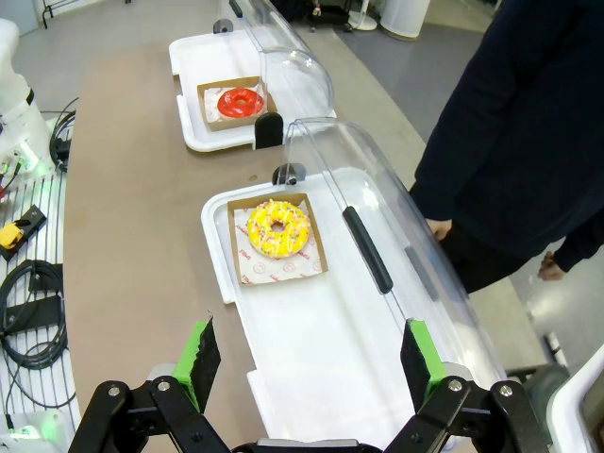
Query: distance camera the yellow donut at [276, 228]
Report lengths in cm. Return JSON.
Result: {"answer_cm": 51.2}
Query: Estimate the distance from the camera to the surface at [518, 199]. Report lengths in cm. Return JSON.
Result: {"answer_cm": 44.9}
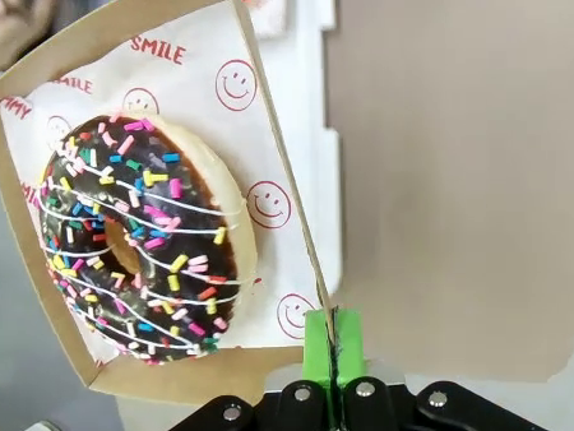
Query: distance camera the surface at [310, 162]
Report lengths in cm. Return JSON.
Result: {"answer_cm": 46.1}
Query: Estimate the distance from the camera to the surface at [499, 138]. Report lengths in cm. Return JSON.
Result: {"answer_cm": 39.4}
